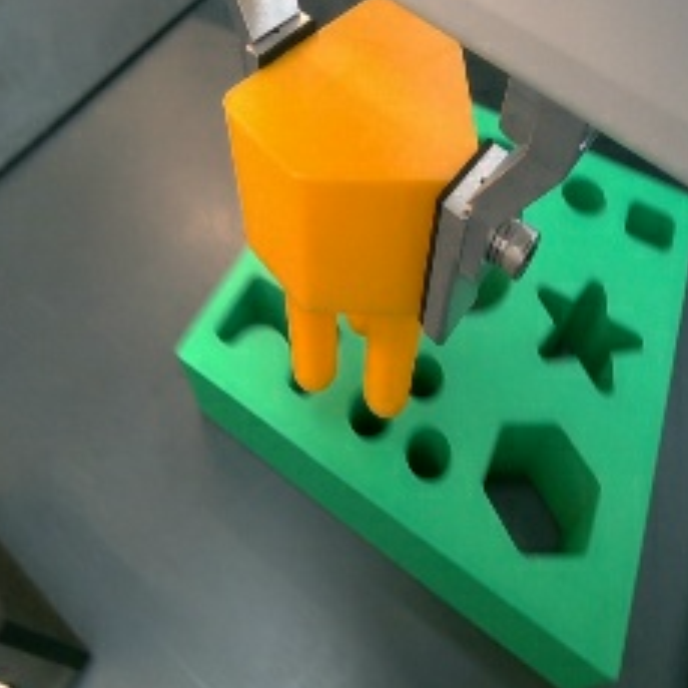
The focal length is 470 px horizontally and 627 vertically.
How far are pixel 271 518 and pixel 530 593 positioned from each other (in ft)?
0.442

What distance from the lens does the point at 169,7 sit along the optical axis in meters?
0.482

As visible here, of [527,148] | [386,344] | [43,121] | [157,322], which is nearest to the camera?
[527,148]

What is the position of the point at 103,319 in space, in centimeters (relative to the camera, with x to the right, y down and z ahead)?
(-16.7, -1.3, 32.2)

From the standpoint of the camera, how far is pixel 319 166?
11.4 cm

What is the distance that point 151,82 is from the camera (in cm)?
44.0

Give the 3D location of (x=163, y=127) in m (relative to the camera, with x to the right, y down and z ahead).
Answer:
(-0.161, -0.145, 0.410)

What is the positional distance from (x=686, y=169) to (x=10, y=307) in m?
0.388

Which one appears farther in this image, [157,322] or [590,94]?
[157,322]

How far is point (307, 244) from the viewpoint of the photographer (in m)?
0.126

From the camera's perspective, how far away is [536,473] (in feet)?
0.854

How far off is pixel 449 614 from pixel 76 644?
184mm

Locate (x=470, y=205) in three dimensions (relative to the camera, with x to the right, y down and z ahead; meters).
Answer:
(0.029, -0.023, 0.106)

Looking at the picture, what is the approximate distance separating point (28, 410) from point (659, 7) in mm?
342

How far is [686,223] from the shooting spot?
11.15 inches

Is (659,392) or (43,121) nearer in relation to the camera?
(659,392)

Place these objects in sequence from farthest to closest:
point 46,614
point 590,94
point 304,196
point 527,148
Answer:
point 46,614 > point 304,196 > point 527,148 > point 590,94

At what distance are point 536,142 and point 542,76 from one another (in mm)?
25

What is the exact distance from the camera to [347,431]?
23.0 cm

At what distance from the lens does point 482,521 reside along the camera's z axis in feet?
0.692

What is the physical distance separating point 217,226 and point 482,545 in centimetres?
25.6

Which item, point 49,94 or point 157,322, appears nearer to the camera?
point 157,322

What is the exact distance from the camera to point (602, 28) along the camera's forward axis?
61 millimetres
